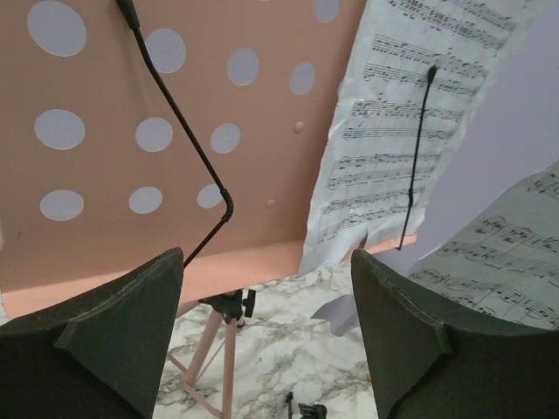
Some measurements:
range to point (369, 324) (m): 0.119
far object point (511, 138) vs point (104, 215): point (511, 138)
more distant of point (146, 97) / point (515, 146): point (515, 146)
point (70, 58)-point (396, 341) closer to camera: point (396, 341)
